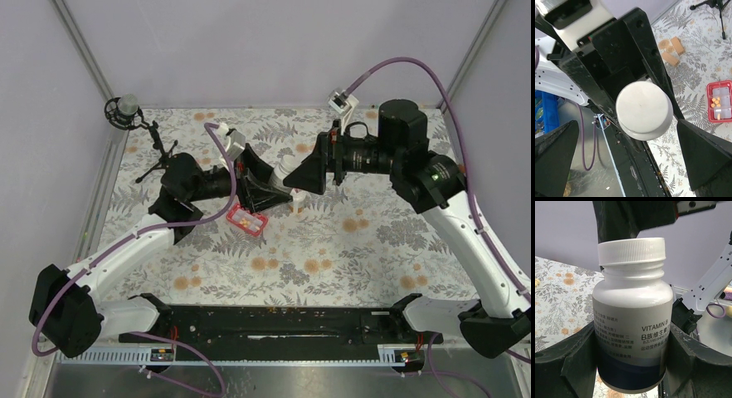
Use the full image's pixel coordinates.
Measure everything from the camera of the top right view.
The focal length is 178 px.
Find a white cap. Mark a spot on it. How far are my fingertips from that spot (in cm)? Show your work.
Where the fingertips would meet: pixel (627, 122), depth: about 14.9 cm
White cap: pixel (644, 110), depth: about 13.2 cm
Forward = object depth - fingertip depth = 13.2 - 14.9 = -1.7 cm
Right of the fingertips: about 1.2 cm
Down from the fingertips: about -1.1 cm
Distance = sqrt(forward^2 + right^2 + down^2) = sqrt((-1.7)^2 + 1.2^2 + (-1.1)^2) = 2.4 cm
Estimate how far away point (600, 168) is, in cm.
63.1
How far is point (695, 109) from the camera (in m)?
0.515
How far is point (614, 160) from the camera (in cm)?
60.7
